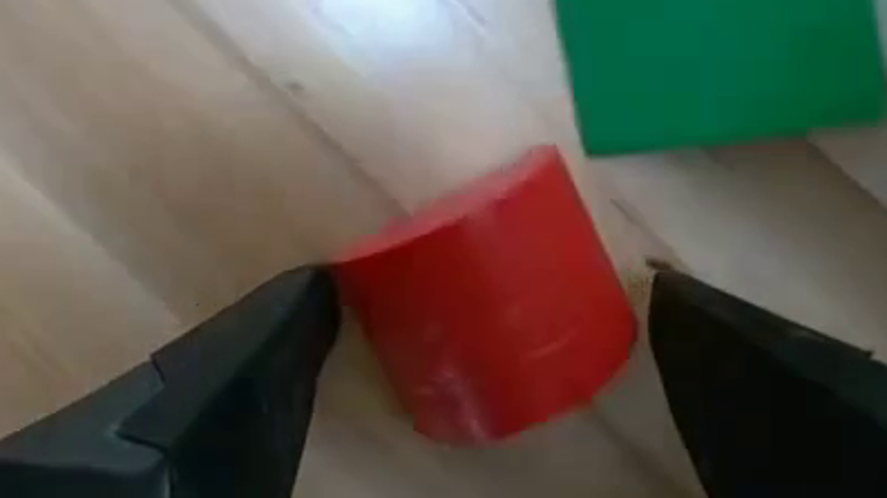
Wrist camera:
Suppose an object were set at the exact midpoint of the short red round-topped block near column 485, row 324 and the green block near column 716, row 16. Would it show up left of the short red round-topped block near column 485, row 324 in the image?

no

For someone facing the camera, would it be right to tell them the green block near column 716, row 16 is on their right compared to the short red round-topped block near column 485, row 324?

no

